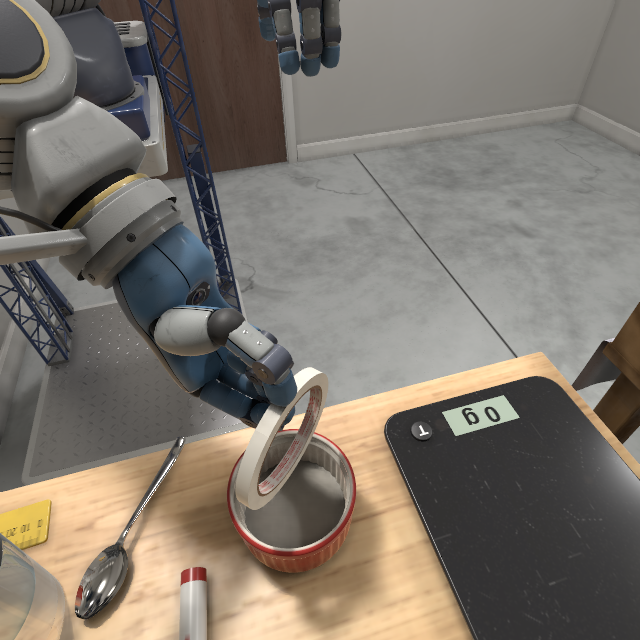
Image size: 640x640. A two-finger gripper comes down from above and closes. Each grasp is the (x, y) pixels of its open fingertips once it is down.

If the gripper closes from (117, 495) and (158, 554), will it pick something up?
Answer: Yes

